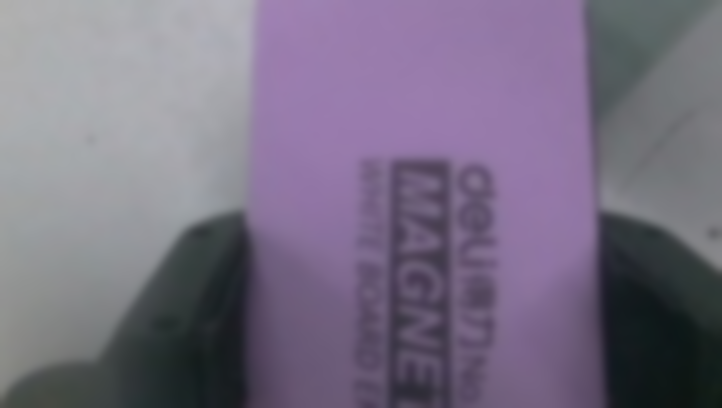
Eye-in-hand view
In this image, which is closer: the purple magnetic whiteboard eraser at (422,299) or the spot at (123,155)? purple magnetic whiteboard eraser at (422,299)
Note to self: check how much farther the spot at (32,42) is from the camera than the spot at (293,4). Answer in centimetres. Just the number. 6.6
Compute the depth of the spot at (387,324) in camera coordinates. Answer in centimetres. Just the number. 8.9
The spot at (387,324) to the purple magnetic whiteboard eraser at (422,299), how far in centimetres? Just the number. 0.6
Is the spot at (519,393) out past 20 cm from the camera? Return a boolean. false
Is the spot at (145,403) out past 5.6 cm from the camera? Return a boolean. true
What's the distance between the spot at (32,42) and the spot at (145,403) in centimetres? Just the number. 12.3
